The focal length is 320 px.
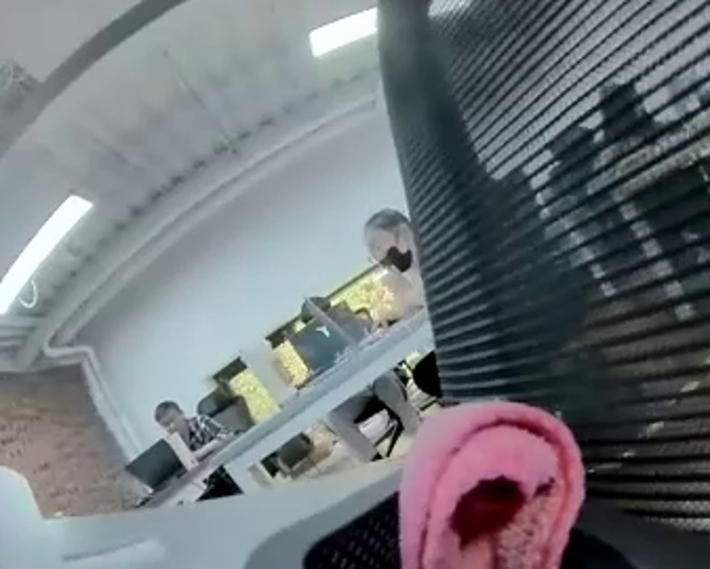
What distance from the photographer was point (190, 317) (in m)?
3.198

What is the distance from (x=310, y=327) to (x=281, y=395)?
2.690 feet

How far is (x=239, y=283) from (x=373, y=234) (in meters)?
2.407

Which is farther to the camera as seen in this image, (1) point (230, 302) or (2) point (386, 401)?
(1) point (230, 302)

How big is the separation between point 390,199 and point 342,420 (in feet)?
7.184

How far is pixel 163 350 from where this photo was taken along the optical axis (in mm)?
3177

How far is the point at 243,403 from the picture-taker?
2665 millimetres

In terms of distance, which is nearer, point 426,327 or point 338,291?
point 426,327

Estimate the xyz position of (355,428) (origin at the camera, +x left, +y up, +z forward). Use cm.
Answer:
(2.8, -78.8, 169.1)

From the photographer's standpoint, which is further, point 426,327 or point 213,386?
point 213,386

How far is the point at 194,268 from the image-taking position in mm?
3215

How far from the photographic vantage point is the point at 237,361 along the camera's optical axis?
10.436ft

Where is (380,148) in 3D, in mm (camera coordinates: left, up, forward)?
(-207, 1376, 3153)

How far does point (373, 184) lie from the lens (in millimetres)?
3156

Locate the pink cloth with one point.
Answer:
(487, 538)

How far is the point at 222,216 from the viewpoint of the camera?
3217 mm

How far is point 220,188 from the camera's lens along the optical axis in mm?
2505

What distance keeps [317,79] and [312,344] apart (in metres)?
2.398
